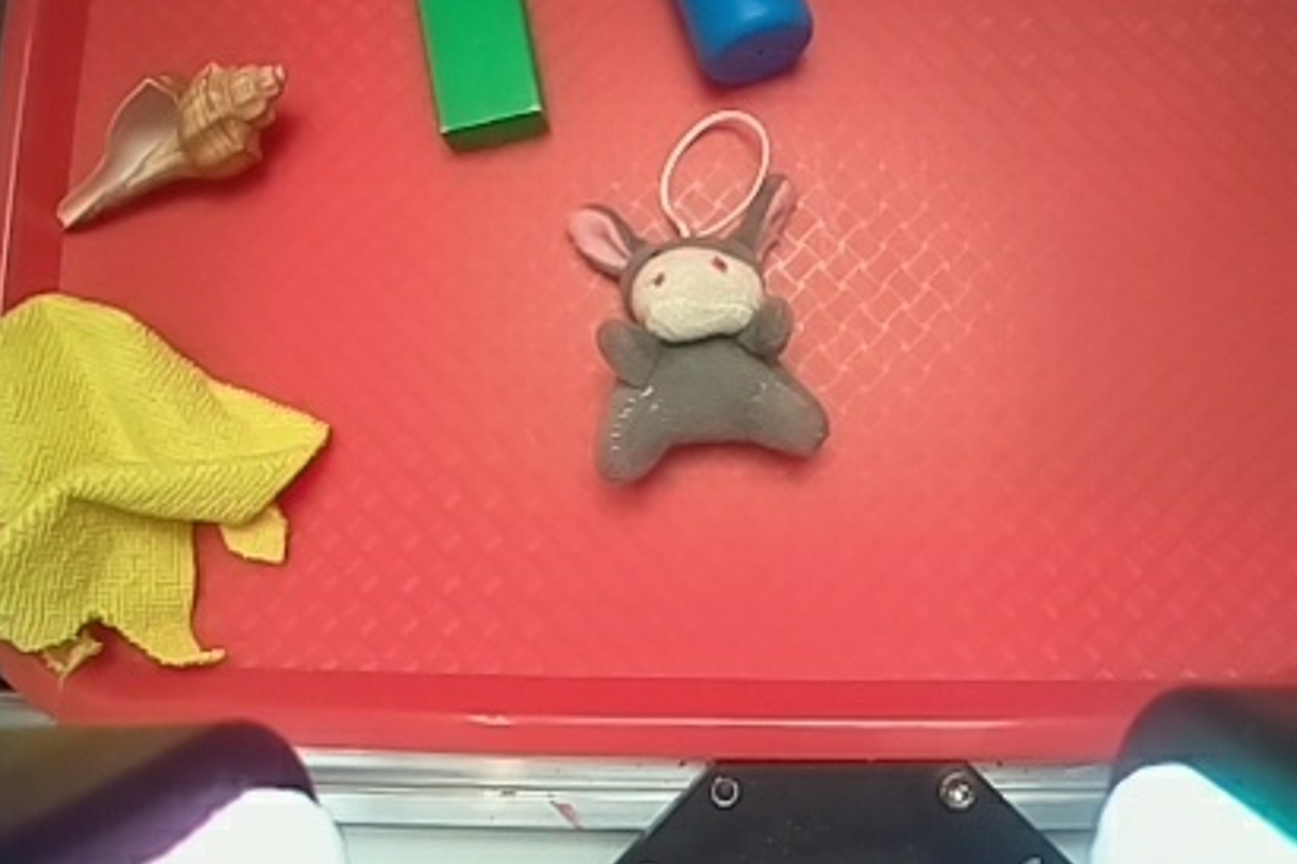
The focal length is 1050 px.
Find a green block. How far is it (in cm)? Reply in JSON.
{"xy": [476, 33], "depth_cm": 29.8}
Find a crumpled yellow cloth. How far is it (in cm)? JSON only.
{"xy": [112, 469], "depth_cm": 27.6}
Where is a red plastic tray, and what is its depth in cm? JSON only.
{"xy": [1149, 432], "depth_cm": 29.9}
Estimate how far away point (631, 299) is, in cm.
29.1
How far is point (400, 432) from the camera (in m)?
0.302
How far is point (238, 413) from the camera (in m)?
0.295
